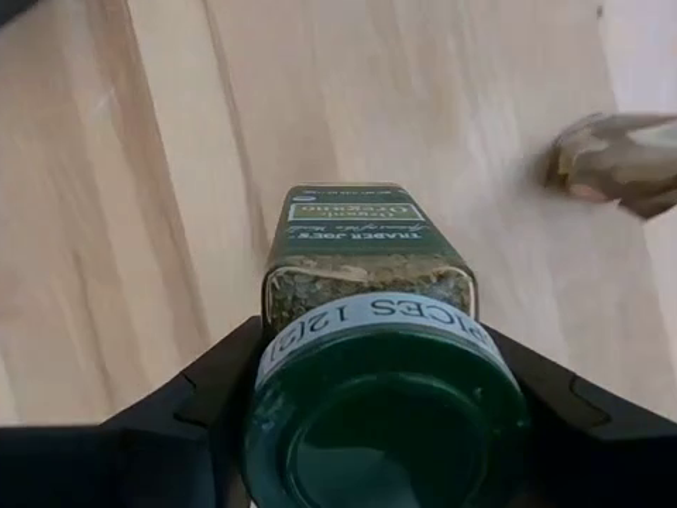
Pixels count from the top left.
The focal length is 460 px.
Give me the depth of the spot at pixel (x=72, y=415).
About 27.3 centimeters.
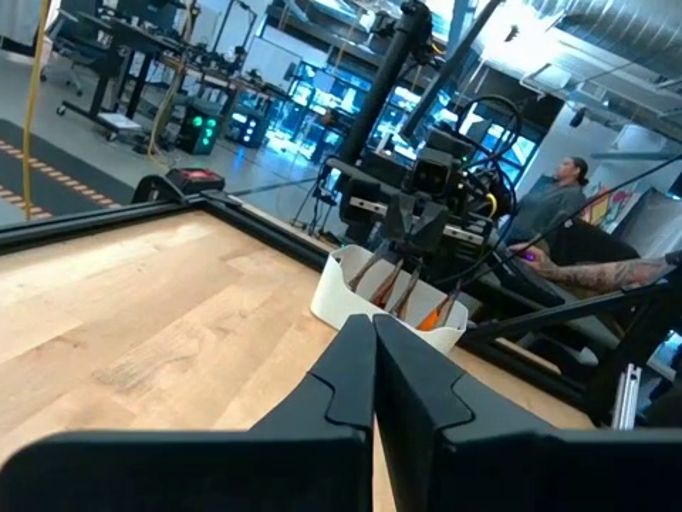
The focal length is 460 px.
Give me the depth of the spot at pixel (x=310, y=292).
About 67.3 centimeters.
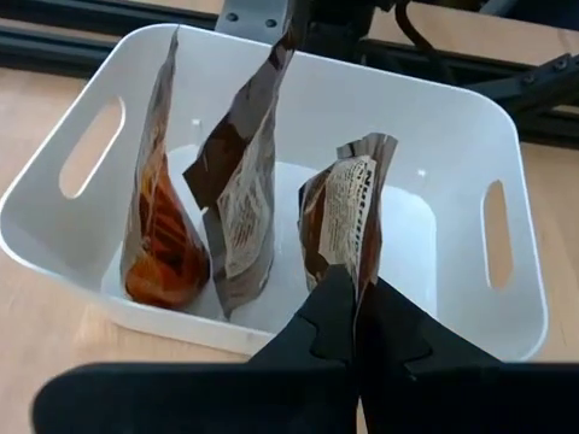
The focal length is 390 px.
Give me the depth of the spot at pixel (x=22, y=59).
About 28.2 centimeters.
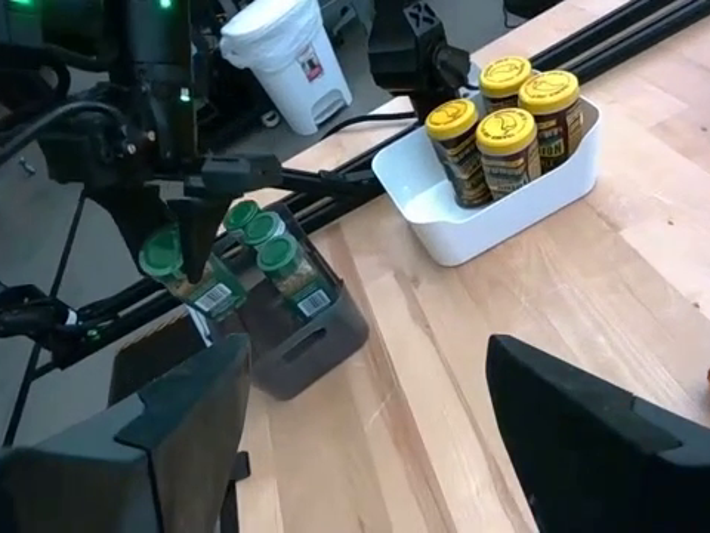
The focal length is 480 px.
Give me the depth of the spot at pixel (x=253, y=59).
About 214.6 centimeters.
